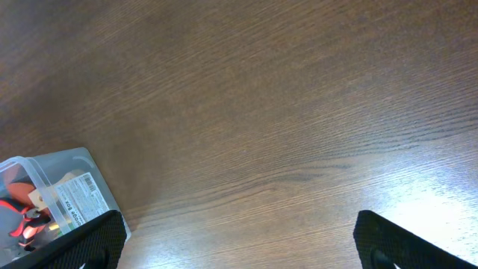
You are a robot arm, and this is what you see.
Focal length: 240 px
right of the claw: the printed label?
A) Yes
B) No
B
In the approach direction, what's the distance between the fingertips and the printed label?
A) 18.4 cm
B) 37.6 cm
A
